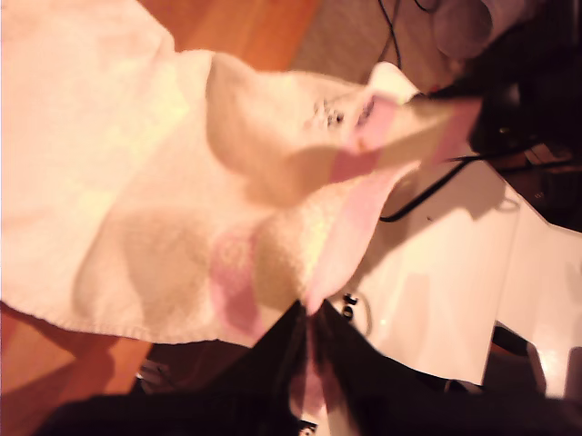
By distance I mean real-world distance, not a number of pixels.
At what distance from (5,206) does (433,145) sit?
24.6 cm

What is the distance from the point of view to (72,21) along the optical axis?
0.918ft

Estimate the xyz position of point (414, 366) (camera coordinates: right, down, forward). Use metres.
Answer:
(0.129, 0.161, 0.473)

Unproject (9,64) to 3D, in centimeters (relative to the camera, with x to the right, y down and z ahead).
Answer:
(-18.2, -10.1, 25.7)

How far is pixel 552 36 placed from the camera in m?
0.168

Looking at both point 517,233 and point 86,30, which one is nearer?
point 86,30

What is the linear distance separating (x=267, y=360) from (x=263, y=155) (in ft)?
0.605

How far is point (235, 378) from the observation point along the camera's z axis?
84 mm

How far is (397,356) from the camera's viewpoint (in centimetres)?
45.6

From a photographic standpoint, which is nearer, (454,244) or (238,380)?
(238,380)

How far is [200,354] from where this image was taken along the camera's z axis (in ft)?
1.088

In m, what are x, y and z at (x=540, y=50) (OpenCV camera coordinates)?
(0.100, -0.074, 0.173)

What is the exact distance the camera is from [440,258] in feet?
1.688

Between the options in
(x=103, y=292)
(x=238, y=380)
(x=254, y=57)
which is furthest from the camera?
(x=254, y=57)

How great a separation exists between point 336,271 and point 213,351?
0.241 meters

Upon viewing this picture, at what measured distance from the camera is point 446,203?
20.72 inches

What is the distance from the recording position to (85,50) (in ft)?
0.923

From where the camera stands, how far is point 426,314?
1.615 ft

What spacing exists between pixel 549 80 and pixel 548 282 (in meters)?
0.622

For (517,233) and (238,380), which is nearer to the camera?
(238,380)

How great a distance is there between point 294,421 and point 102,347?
237 mm

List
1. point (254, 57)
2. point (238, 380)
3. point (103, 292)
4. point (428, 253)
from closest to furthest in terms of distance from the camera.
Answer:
1. point (238, 380)
2. point (103, 292)
3. point (254, 57)
4. point (428, 253)

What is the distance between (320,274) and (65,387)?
24.2cm
